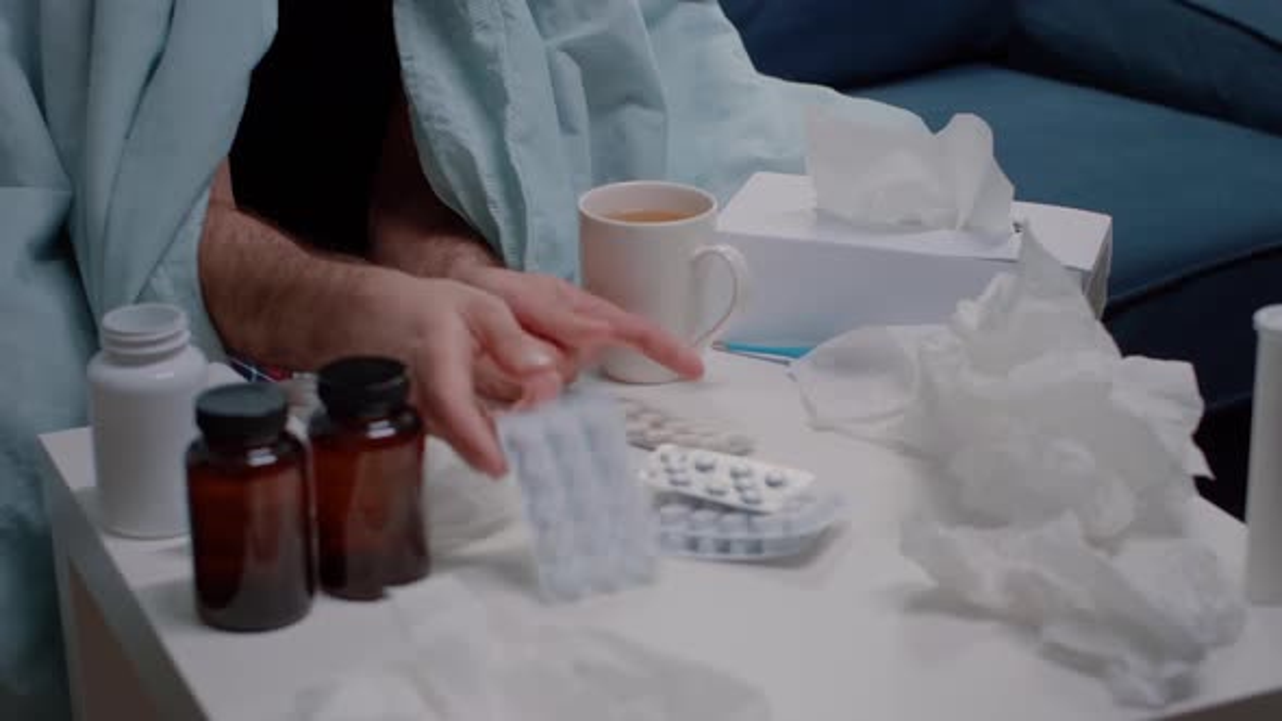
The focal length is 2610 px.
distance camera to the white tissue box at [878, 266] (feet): 4.6
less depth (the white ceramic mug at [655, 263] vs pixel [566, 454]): pixel [566, 454]
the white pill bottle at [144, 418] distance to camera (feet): 3.8
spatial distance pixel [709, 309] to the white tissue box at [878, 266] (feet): 0.3
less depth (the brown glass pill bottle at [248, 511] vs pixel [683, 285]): brown glass pill bottle at [248, 511]
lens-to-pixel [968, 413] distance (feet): 4.1
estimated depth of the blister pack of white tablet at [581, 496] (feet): 3.8
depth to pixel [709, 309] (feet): 4.5
